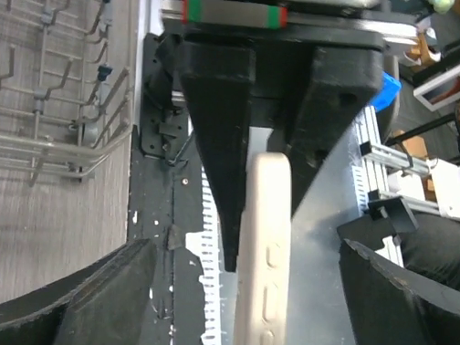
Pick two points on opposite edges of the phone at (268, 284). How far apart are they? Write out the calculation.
Real size: about 1.6 cm
Opposite edges: (238, 283), (288, 286)
Size in the image = sqrt((288 - 238)^2 + (286 - 283)^2) = 50 px
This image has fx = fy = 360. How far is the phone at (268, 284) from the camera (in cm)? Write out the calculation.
Distance = focal length * real size / size in the image = 360 * 1.6 / 50 = 11.5 cm
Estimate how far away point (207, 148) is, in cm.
13.2
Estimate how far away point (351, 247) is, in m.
0.128
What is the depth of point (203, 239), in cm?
49.9
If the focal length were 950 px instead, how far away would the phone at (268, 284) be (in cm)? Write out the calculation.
Distance = focal length * real size / size in the image = 950 * 1.6 / 50 = 30.4 cm
